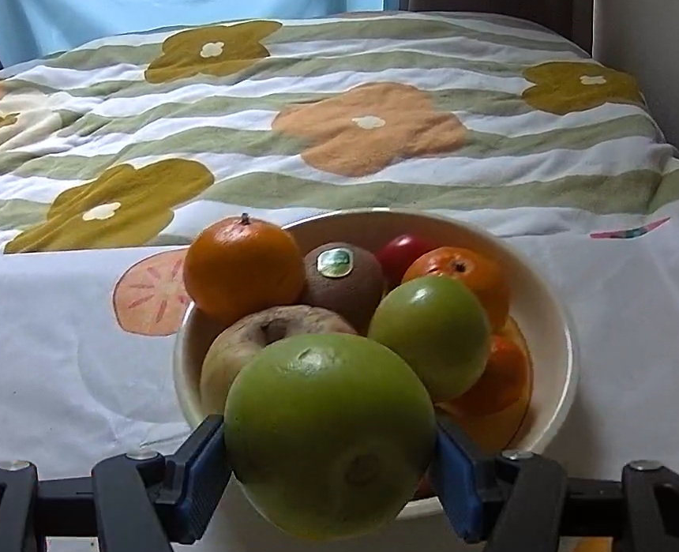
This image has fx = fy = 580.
| viewer distance to pixel (203, 259) (centimetres) | 27.6 |
| camera-nearest of pixel (653, 200) and pixel (616, 500) | pixel (616, 500) |
| extra camera distance pixel (620, 35) compared to pixel (123, 240) (centimetres) | 48.7 |
